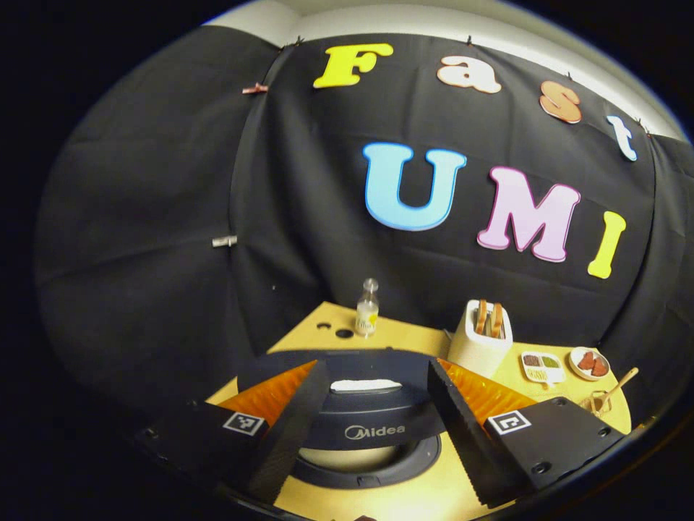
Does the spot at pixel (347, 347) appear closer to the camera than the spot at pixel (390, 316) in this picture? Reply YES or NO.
YES

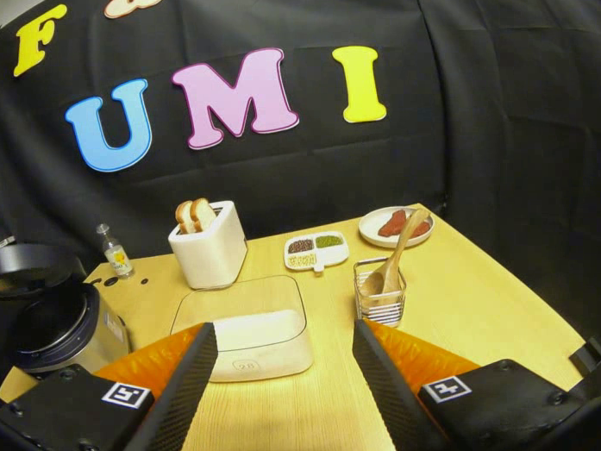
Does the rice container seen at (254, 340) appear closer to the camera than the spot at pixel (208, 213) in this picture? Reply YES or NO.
YES

